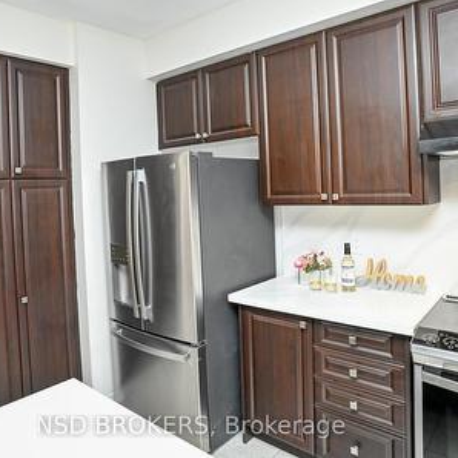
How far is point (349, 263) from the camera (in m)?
2.32
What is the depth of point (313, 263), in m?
2.51
